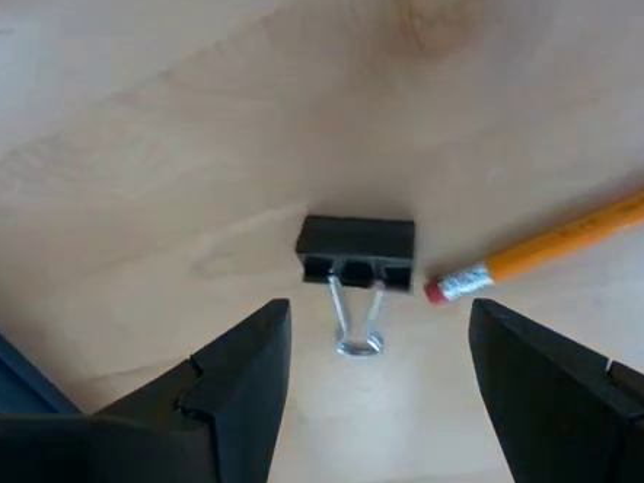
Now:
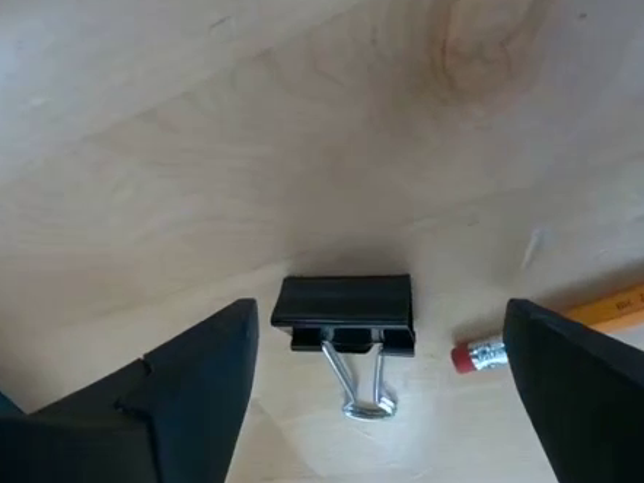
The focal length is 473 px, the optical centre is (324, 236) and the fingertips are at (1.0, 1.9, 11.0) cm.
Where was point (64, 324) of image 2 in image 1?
[77, 277]
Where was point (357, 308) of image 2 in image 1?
[363, 245]
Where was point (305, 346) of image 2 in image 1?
[314, 277]
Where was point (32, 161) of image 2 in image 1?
[58, 120]
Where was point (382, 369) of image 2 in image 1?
[376, 306]
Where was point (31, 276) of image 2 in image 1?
[49, 230]
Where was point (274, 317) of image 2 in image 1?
[297, 249]
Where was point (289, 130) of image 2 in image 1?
[286, 86]
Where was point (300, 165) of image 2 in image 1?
[296, 118]
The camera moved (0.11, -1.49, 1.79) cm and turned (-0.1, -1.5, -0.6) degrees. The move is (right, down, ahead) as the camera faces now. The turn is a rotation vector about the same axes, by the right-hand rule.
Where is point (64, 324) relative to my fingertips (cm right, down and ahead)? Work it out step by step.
In image 1: (77, 277)
Lens distortion: small
Corrected for the turn = (77, 277) rotated by (0.1, 1.5, 0.6) degrees = (92, 273)
Disparity in y = 273 - 324 = -51 px
Pixels from centre = 273 - 236 = 37 px
Depth = (focal length * move down - pixels from centre * move ahead) / disparity = (473 * (-1.49) - 37 * 1.79) / (-51) = (-704.77 - 66.23) / (-51) = -771 / (-51) = 15.1 cm
Right of the camera = (x - centre x) * depth / focal length = (64 - 324) * 15.1 / 473 = -8.3 cm
Down from the camera = (y - centre y) * depth / focal length = (324 - 236) * 15.1 / 473 = 2.8 cm
Offset = (right, down, depth) - fingertips = (-8.3, 2.8, 15.1) - (1.0, 1.9, 11.0) = (-9.3, 0.9, 4.1) cm
Between the fingers? no
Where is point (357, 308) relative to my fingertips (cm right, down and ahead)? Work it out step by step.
In image 1: (363, 245)
Lens distortion: small
Corrected for the turn = (363, 245) rotated by (0.1, 1.5, 0.6) degrees = (375, 245)
Disparity in y = 245 - 308 = -63 px
Pixels from centre = 245 - 236 = 9 px
Depth = (focal length * move down - pixels from centre * move ahead) / disparity = (473 * (-1.49) - 9 * 1.79) / (-63) = (-704.77 - 16.11) / (-63) = -720.88 / (-63) = 11.4 cm
Right of the camera = (x - centre x) * depth / focal length = (357 - 324) * 11.4 / 473 = 0.8 cm
Down from the camera = (y - centre y) * depth / focal length = (308 - 236) * 11.4 / 473 = 1.7 cm
Offset = (right, down, depth) - fingertips = (0.8, 1.7, 11.4) - (1.0, 1.9, 11.0) = (-0.2, -0.2, 0.4) cm
Between the fingers? yes
